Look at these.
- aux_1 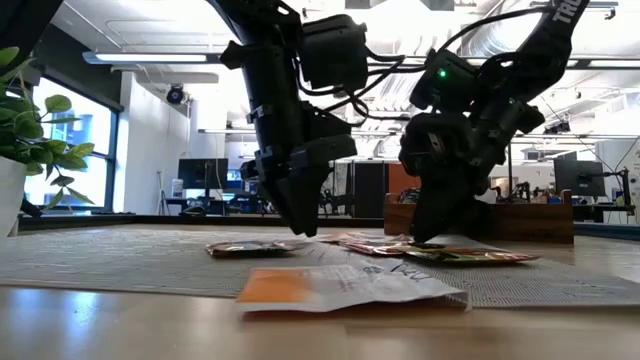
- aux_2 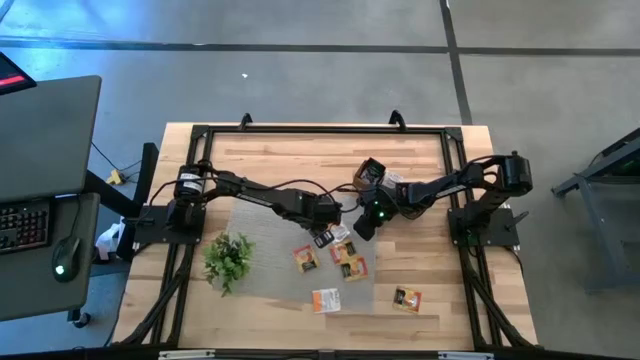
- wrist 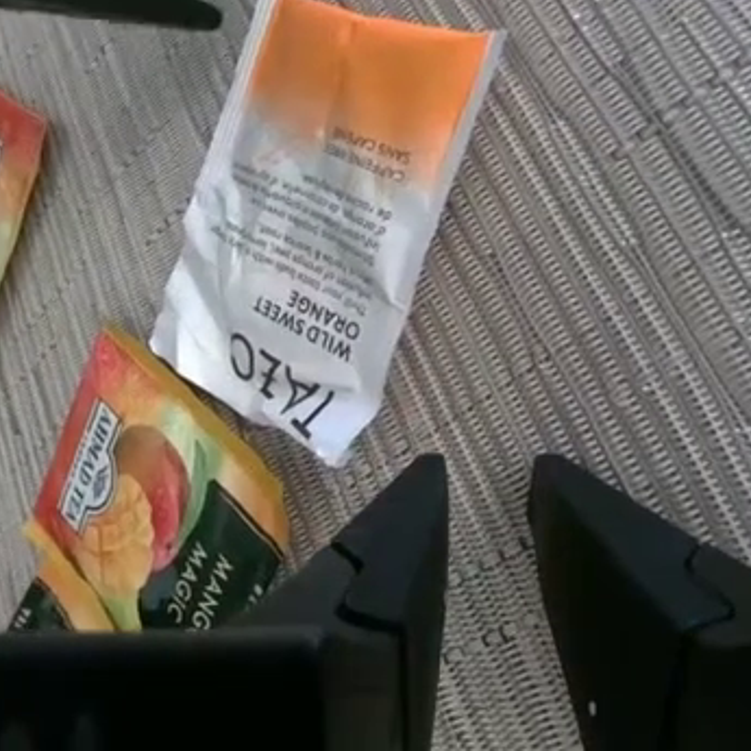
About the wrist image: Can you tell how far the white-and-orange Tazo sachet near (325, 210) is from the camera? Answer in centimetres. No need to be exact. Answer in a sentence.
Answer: Relative to the camera, the white-and-orange Tazo sachet near (325, 210) sits at a depth of 13 cm.
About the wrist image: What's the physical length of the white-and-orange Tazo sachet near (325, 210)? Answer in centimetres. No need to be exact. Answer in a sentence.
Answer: Judging from the image, the white-and-orange Tazo sachet near (325, 210) is about 8 cm long.
